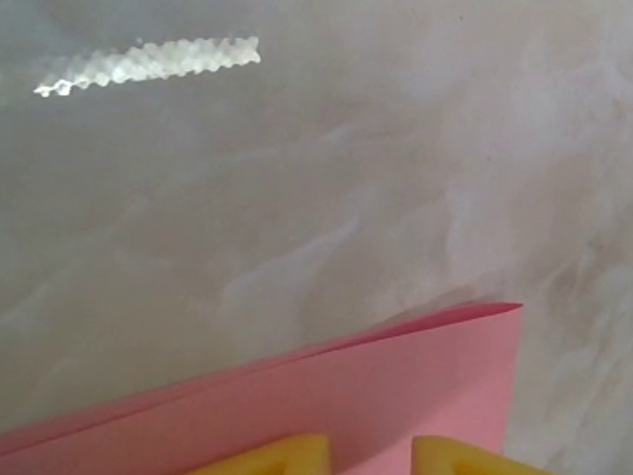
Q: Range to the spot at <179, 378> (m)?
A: 0.079
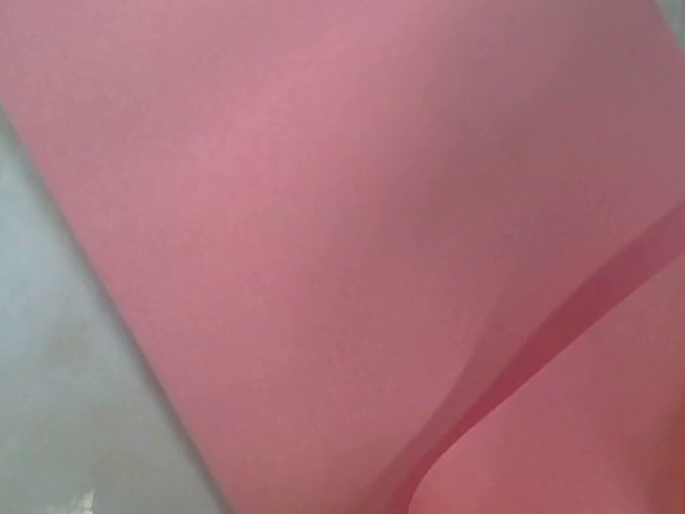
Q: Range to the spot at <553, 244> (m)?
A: 0.104
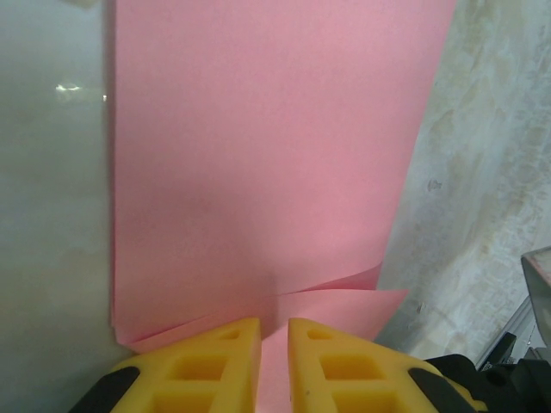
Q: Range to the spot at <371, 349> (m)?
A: 0.071
